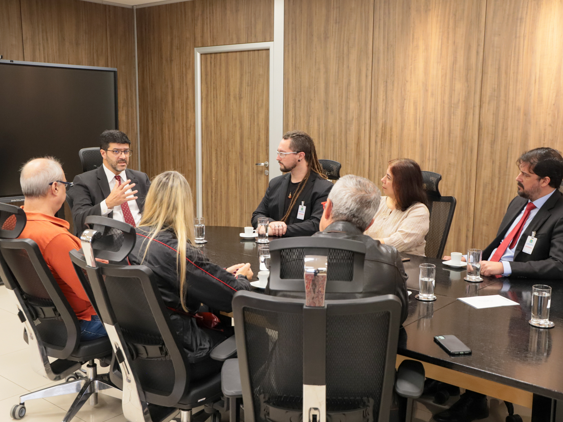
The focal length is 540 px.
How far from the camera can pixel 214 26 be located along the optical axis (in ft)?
21.1

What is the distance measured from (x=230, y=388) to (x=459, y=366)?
73cm

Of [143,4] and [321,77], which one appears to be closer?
[321,77]

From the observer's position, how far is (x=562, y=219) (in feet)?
9.13

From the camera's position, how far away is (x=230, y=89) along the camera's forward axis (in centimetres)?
647

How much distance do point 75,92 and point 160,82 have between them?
1417mm

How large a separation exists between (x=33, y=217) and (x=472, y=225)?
146 inches

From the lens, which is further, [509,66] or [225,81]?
[225,81]

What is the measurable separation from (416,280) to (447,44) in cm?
304

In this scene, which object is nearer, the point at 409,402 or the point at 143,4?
the point at 409,402

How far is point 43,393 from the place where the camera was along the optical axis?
115 inches

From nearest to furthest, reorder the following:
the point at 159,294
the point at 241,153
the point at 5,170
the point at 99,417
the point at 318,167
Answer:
1. the point at 159,294
2. the point at 99,417
3. the point at 318,167
4. the point at 5,170
5. the point at 241,153

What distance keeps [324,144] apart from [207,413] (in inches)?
141

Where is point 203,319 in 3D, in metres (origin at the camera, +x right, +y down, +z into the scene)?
(-0.35, 0.49, 2.42)

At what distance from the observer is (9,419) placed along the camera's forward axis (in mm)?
2900

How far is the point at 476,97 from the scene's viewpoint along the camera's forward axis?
4762mm

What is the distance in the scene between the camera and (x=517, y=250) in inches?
117

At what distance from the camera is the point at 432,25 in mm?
4921

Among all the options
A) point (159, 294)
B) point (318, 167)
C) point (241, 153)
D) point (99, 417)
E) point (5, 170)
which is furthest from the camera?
point (241, 153)

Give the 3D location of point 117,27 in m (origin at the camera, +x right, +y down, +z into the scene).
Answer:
(-2.09, -2.34, 6.89)

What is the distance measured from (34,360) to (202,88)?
4688 millimetres

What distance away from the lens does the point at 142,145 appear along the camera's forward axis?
7345 millimetres

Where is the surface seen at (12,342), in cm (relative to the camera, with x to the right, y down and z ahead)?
(-195, 96, 394)
